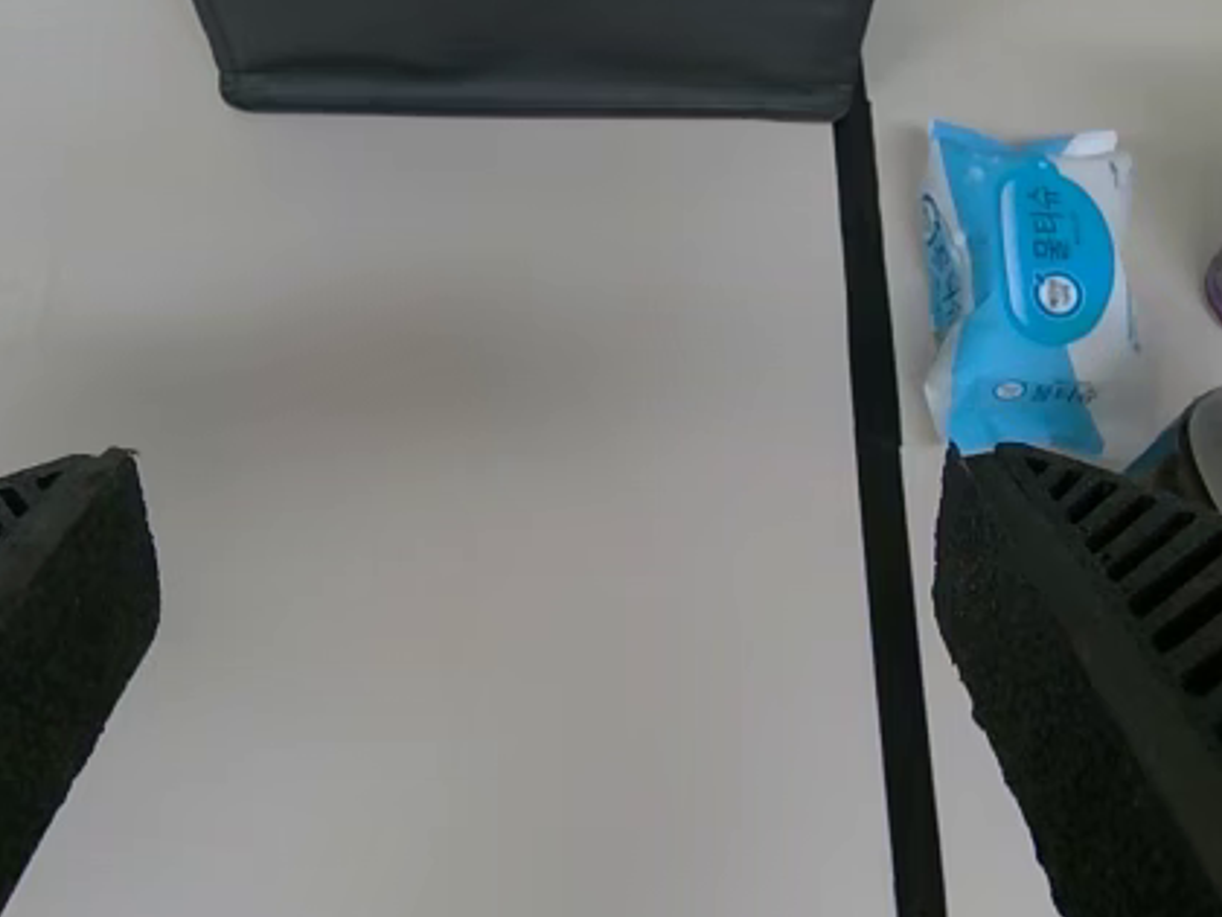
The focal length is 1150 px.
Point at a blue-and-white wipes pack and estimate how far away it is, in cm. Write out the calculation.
Location: (1022, 219)
Endpoints: (933, 294), (1128, 290)
Size in the image = sqrt((1128 - 933)^2 + (294 - 290)^2) = 195 px
Physical size ≈ 7.6 cm
Distance = focal length * physical size / size in the image = 1150 * 7.6 / 195 = 44.8 cm
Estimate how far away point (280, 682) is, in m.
0.43
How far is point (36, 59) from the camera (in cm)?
55.4
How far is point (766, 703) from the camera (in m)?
0.43
